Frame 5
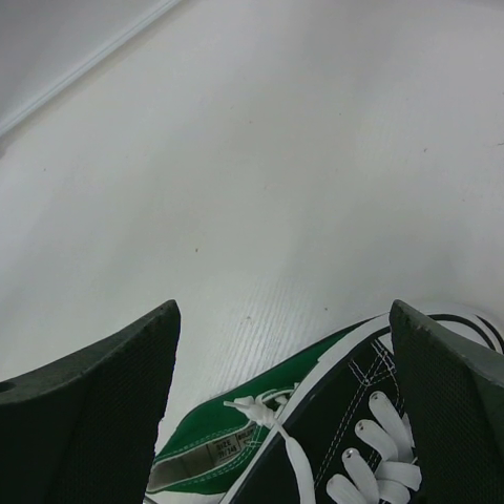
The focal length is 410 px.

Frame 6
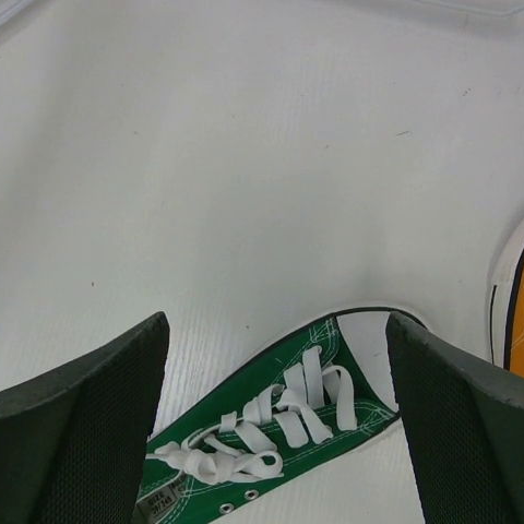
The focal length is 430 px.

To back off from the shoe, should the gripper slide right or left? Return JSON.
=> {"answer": "right"}
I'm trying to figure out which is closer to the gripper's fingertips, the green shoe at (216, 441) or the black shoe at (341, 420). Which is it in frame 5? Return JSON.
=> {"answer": "black shoe"}
